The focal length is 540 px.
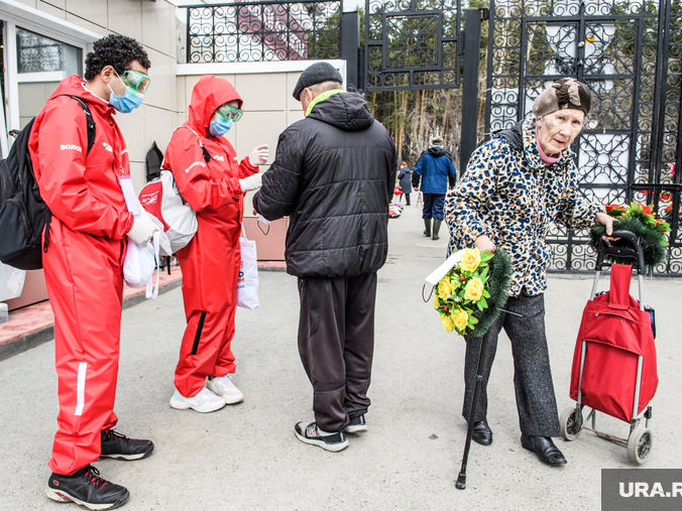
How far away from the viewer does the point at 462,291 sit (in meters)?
2.53

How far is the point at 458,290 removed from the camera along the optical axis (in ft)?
8.38

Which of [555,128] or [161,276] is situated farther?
[161,276]

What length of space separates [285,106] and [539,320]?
5.77m

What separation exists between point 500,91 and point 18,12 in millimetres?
5810

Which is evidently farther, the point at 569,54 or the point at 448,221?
the point at 569,54

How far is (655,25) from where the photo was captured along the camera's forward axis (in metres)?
7.53

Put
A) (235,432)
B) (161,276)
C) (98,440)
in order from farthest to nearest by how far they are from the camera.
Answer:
(161,276)
(235,432)
(98,440)

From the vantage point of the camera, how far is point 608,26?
735 cm

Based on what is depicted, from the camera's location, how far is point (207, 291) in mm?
3280

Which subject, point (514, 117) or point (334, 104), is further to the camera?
point (514, 117)

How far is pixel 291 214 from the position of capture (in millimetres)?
2990

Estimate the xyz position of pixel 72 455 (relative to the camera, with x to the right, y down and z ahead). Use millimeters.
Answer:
(-1188, 882, 2387)

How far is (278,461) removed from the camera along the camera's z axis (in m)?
2.88

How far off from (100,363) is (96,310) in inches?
9.4

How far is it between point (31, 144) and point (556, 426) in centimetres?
296

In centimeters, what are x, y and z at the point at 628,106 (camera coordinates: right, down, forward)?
(405, -211, 769)

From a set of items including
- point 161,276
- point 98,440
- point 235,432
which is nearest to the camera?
point 98,440

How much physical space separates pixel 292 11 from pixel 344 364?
6.62m

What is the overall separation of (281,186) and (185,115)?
578 cm

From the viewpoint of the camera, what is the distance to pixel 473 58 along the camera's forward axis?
7.58m

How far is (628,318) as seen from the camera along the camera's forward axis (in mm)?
2809

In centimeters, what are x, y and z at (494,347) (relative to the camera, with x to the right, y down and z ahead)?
(86, 52, 306)
